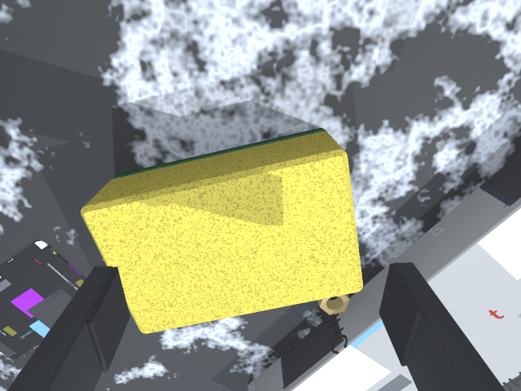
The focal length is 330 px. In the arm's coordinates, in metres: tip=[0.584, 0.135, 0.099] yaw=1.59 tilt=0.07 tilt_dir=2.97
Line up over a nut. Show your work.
Nut: at (334, 304)
Going straight down, the gripper lands at: (253, 229)
Error right in the picture ≈ 0.050 m
Error up in the picture ≈ -0.074 m
Picture right, in the arm's axes = (cos(yaw), sin(yaw)) = (cos(1.59), sin(1.59)) = (-0.019, 1.000)
Picture up, in the arm's axes = (-sin(yaw), cos(yaw)) = (-1.000, -0.019)
Move = error right × picture right + error up × picture up = 0.050 × (-0.019, 1.000) + (-0.074) × (-1.000, -0.019) = (0.073, 0.051) m
New position = tip + move = (0.584, 0.135) + (0.073, 0.051) = (0.657, 0.186) m
Distance to move = √(0.073² + 0.051²) = 0.089 m
Lined up before moving (within 0.02 m)? 0.089 ≥ 0.02, so no
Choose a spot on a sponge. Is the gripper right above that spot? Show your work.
Sponge: at (230, 231)
Going straight down, the gripper lands at: (253, 229)
Error right in the picture ≈ -0.009 m
Error up in the picture ≈ 0.000 m
Picture right, in the arm's axes = (cos(yaw), sin(yaw)) = (cos(1.59), sin(1.59)) = (-0.019, 1.000)
Picture up, in the arm's axes = (-sin(yaw), cos(yaw)) = (-1.000, -0.019)
Move = error right × picture right + error up × picture up = -0.009 × (-0.019, 1.000) + 0.000 × (-1.000, -0.019) = (0.000, -0.009) m
New position = tip + move = (0.584, 0.135) + (0.000, -0.009) = (0.584, 0.126) m
Distance to move = √(0.000² + (-0.009)²) = 0.009 m
Lined up (within 0.02 m)? 0.009 < 0.02, so yes
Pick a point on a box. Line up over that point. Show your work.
Box: at (460, 277)
Going straight down, the gripper lands at: (253, 229)
Error right in the picture ≈ 0.105 m
Error up in the picture ≈ -0.036 m
Picture right, in the arm's axes = (cos(yaw), sin(yaw)) = (cos(1.59), sin(1.59)) = (-0.019, 1.000)
Picture up, in the arm's axes = (-sin(yaw), cos(yaw)) = (-1.000, -0.019)
Move = error right × picture right + error up × picture up = 0.105 × (-0.019, 1.000) + (-0.036) × (-1.000, -0.019) = (0.034, 0.106) m
New position = tip + move = (0.584, 0.135) + (0.034, 0.106) = (0.618, 0.241) m
Distance to move = √(0.034² + 0.106²) = 0.111 m
Lined up before moving (within 0.02 m)? 0.111 ≥ 0.02, so no
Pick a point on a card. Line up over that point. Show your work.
Card: at (33, 296)
Going straight down, the gripper lands at: (253, 229)
Error right in the picture ≈ -0.131 m
Error up in the picture ≈ -0.065 m
Picture right, in the arm's axes = (cos(yaw), sin(yaw)) = (cos(1.59), sin(1.59)) = (-0.019, 1.000)
Picture up, in the arm's axes = (-sin(yaw), cos(yaw)) = (-1.000, -0.019)
Move = error right × picture right + error up × picture up = -0.131 × (-0.019, 1.000) + (-0.065) × (-1.000, -0.019) = (0.067, -0.130) m
New position = tip + move = (0.584, 0.135) + (0.067, -0.130) = (0.651, 0.005) m
Distance to move = √(0.067² + (-0.130)²) = 0.146 m
Lined up before moving (within 0.02 m)? 0.146 ≥ 0.02, so no
